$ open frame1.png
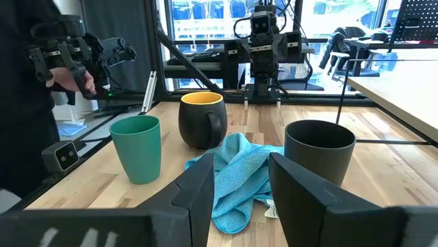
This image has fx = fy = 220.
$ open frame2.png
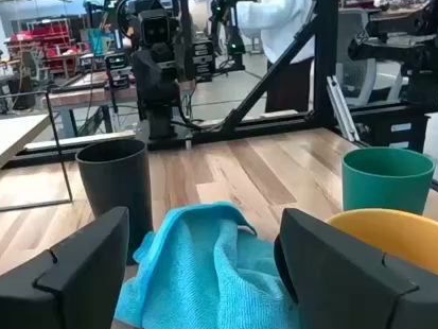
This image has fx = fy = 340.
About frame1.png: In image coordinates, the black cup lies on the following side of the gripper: right.
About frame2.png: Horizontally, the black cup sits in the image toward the left.
